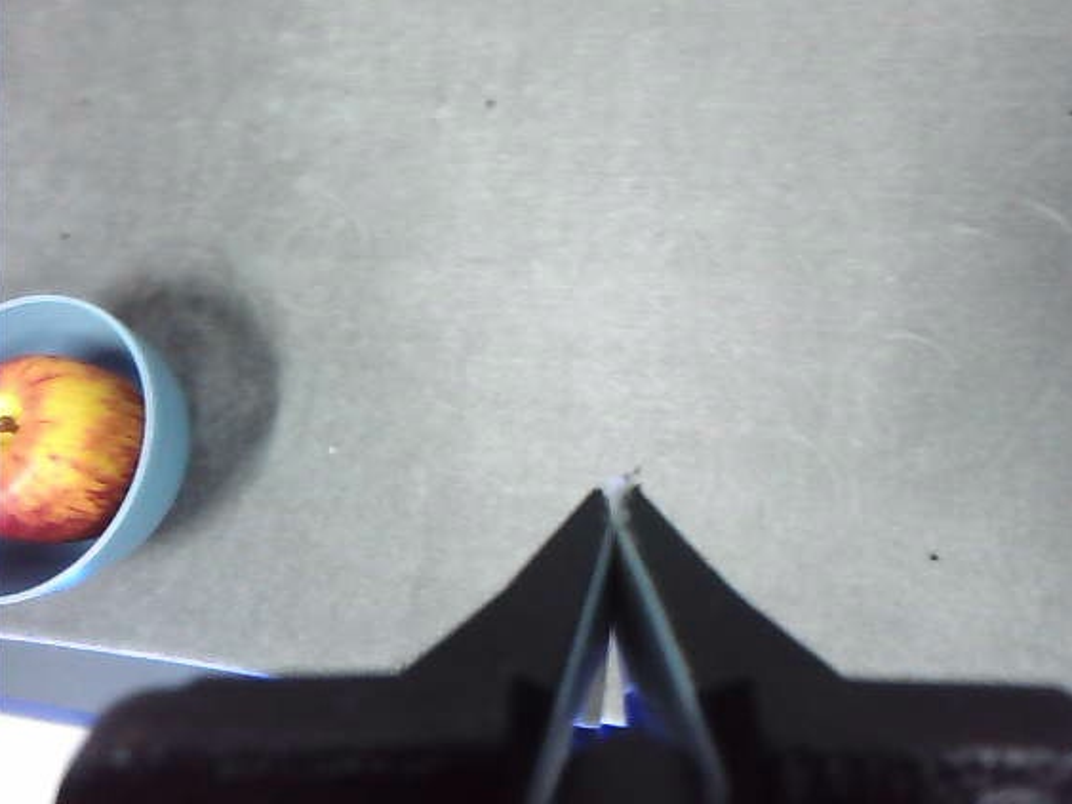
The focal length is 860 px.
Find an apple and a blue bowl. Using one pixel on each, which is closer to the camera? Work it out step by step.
Apple: pixel (67, 414), depth ≈ 32.5 cm
Blue bowl: pixel (56, 326), depth ≈ 36.2 cm
Comparison: 32.5 < 36.2
Closer: apple
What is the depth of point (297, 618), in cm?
35.2
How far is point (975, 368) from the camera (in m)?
0.328
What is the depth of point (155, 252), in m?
0.406
